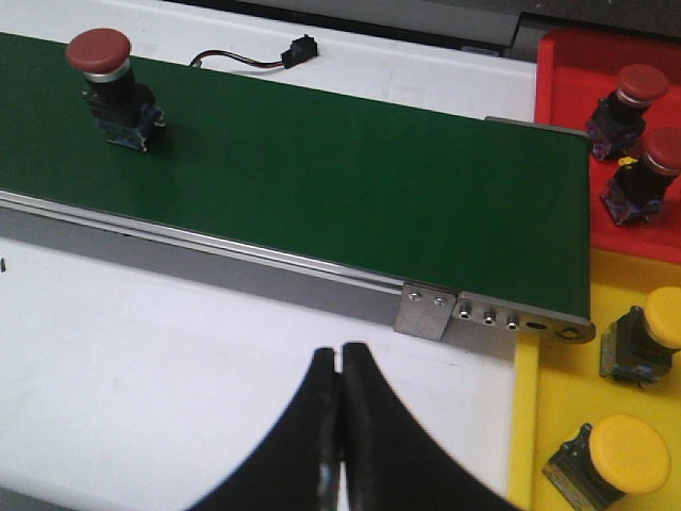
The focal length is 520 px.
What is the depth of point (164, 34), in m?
0.562
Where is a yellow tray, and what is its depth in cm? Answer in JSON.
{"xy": [561, 393], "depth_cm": 34.9}
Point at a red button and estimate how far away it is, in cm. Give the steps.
Location: (100, 50)
Endpoints: (66, 51), (129, 51)
Size in pixels = 129 - 66 = 63 px
Actual size ≈ 3.6 cm
Distance = focal length · actual size / size in pixels = 520 · 3.6 / 63 = 29.7 cm
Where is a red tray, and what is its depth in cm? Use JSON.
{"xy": [580, 61], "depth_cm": 51.8}
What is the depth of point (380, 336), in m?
0.374
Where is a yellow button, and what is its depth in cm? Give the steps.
Location: (630, 452)
Endpoints: (605, 478), (654, 429)
Size in pixels = √((654 - 605)² + (478 - 429)²) = 69 px
Actual size ≈ 3.6 cm
Distance = focal length · actual size / size in pixels = 520 · 3.6 / 69 = 27.1 cm
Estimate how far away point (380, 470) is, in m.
0.068
